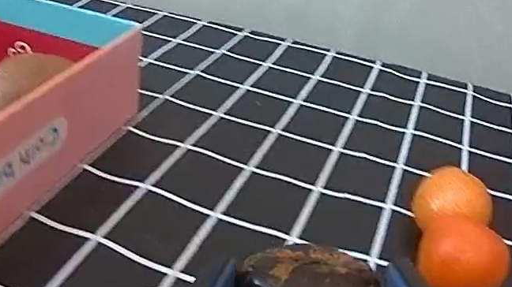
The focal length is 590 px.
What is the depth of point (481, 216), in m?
0.262
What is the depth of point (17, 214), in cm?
23.6
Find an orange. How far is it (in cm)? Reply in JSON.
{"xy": [459, 251], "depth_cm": 23.2}
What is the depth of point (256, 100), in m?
0.385
